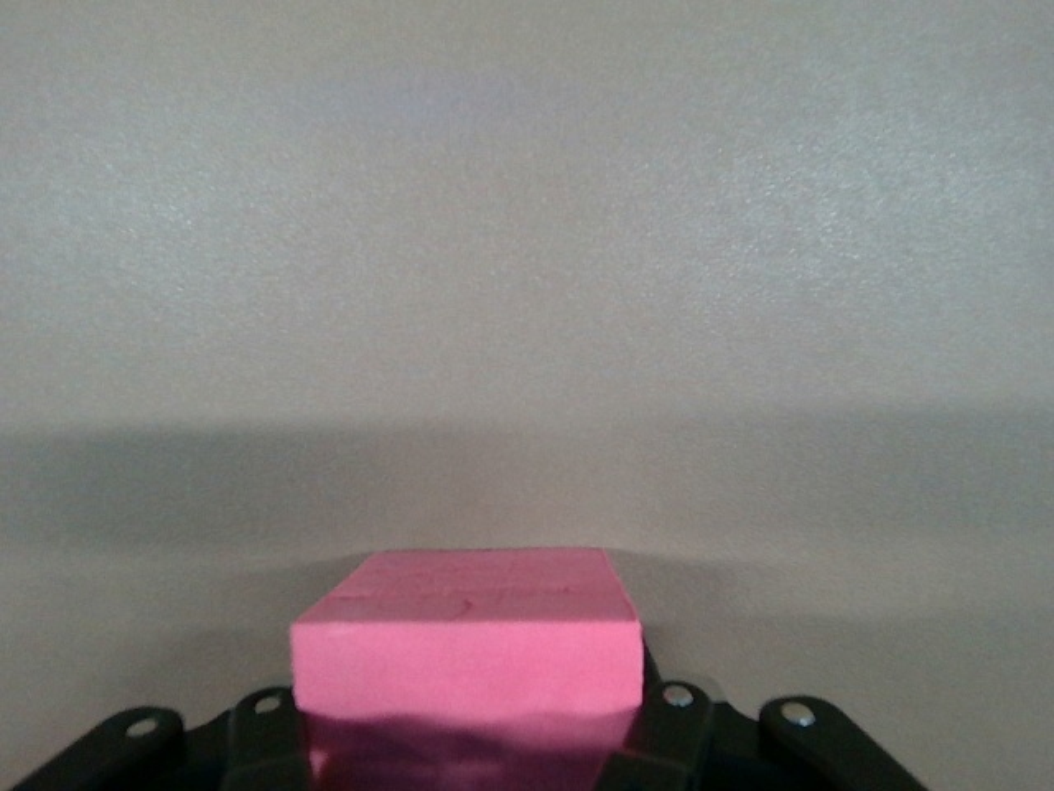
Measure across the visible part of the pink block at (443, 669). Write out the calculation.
True size ≈ 5.9 cm
Edge pixels: (293, 669), (641, 669)
Size in the image = 641 − 293 = 348 px
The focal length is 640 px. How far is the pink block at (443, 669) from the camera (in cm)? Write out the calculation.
Depth = focal length × true size / size in the image = 640 × 5.9 / 348 = 10.9 cm
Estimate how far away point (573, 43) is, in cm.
15.4
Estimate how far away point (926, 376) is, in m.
0.160
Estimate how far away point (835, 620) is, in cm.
16.6
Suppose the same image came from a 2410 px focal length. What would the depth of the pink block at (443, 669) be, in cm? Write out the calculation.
Depth = focal length × true size / size in the image = 2410 × 5.9 / 348 = 40.9 cm
